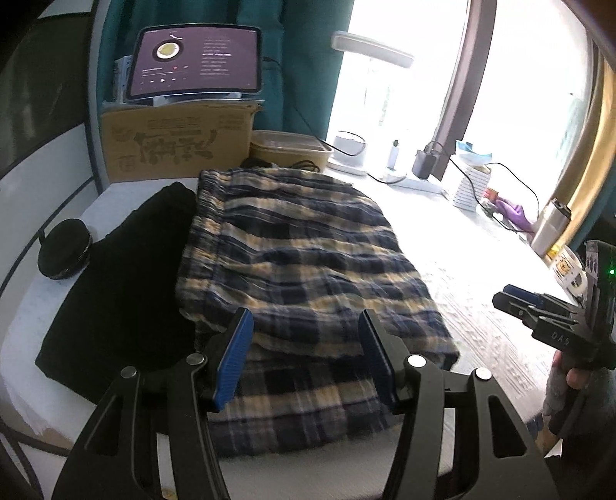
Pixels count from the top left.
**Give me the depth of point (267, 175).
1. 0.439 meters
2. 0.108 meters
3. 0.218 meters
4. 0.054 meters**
3

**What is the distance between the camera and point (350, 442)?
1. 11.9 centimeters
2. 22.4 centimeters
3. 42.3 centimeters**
1

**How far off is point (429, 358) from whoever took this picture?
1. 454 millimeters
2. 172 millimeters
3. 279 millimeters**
2

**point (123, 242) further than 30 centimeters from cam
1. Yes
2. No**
2

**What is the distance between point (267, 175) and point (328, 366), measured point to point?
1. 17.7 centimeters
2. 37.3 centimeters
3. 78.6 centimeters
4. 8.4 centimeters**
1

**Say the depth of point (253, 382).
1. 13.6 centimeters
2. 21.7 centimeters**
1

